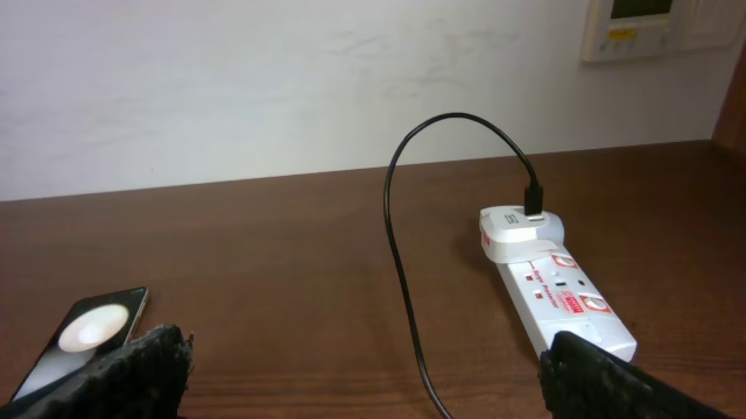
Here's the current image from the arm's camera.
What lateral offset separates the strip @ (565, 297) from the gripper's fingertips (cm)? Relative to the jaws, the side-to-side position of the strip @ (565, 297) is 15.4 centimetres right.
How far is the strip @ (565, 297) beyond where the jaws currently end, along the gripper axis (cm)? To be level with the strip @ (565, 297), the gripper must still advance 17.1 centimetres.
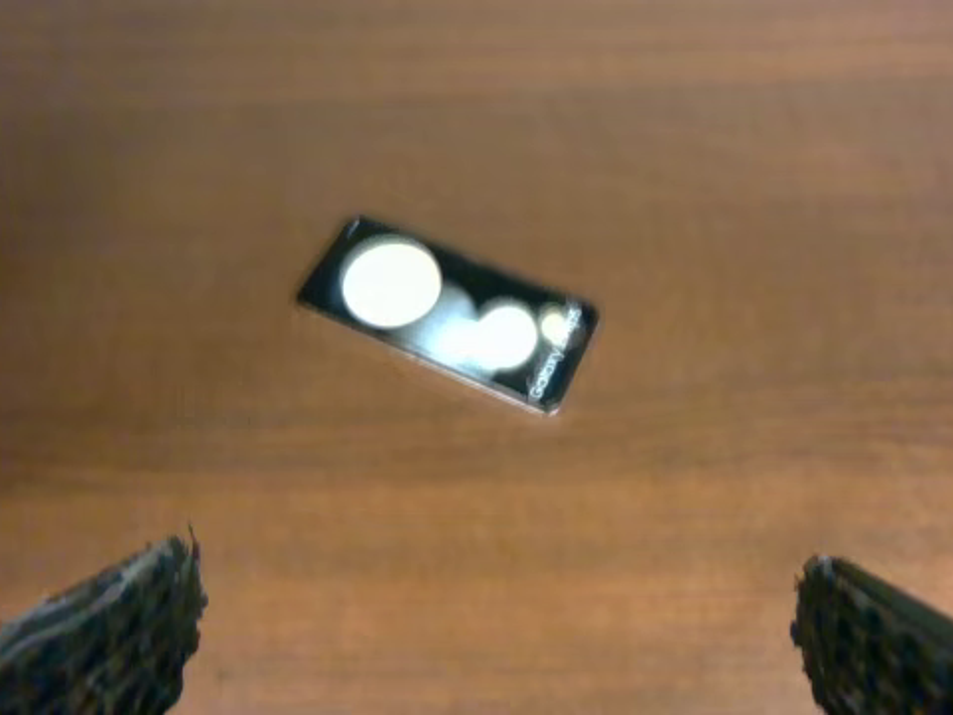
What lateral offset separates the phone @ (451, 316) from the gripper's fingertips (cm)? Relative to the jaws, the side-to-side position of the phone @ (451, 316) is 3.4 centimetres left.
How far is the phone @ (451, 316) beyond where the jaws currently end, along the gripper axis (cm)? To be level with the phone @ (451, 316), the gripper must still advance 26.7 centimetres.
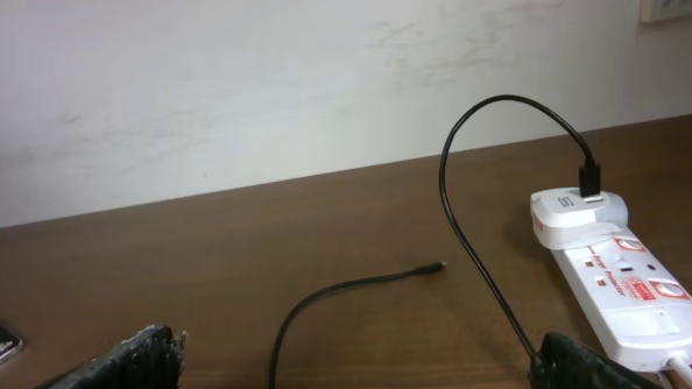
What lateral offset separates the socket @ (632, 290) from the gripper's fingertips (cm)? Relative to the jaws, the side-to-side position of the socket @ (632, 290) is 19.3 centimetres right.
How far is the socket @ (632, 290) beyond where the jaws currently end, along the gripper axis (cm)? To be level with the socket @ (632, 290), the gripper must still advance 14.8 centimetres.
